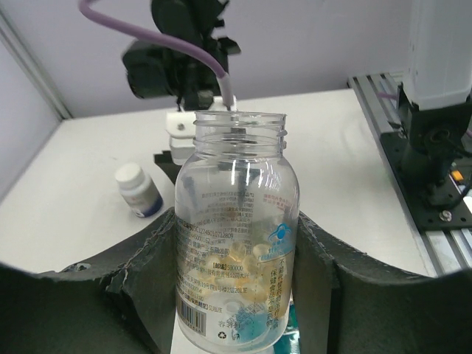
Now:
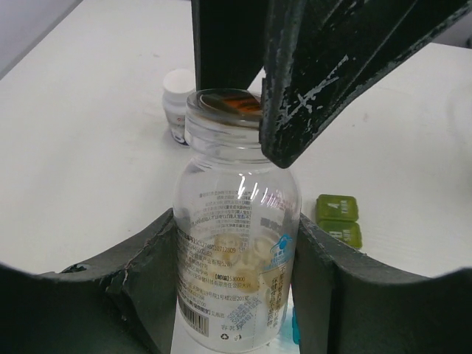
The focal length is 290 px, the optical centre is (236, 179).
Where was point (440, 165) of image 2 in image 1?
[341, 177]
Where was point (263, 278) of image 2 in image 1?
moved
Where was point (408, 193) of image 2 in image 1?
[321, 205]
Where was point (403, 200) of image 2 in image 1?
[318, 211]
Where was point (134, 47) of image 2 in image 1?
[97, 156]
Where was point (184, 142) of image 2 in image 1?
[144, 216]
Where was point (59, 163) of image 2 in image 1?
[49, 259]
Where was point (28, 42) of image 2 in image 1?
[14, 175]
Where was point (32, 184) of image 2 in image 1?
hidden
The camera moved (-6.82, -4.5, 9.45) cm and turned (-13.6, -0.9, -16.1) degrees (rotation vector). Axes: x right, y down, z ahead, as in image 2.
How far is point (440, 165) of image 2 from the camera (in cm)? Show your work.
Same point in image 1: (341, 177)
Lens distortion: small
Corrected for the turn = (341, 177) rotated by (13.6, 0.9, 16.1) degrees = (354, 139)
Shift in x = 354 − 440 = -86 px
Pixels from centre = 354 − 236 = 118 px
Depth = (focal length × move right − pixels from centre × move ahead) ÷ shift = (290 × (-6.82) − 118 × 9.45) ÷ (-86) = (-1977.8 − 1115.1) ÷ (-86) = -3092.9 ÷ (-86) = 36.0 cm
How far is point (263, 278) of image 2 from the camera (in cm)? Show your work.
Same point in image 1: it moved, so can't triangulate
Depth by eye ≈ 10.6 cm
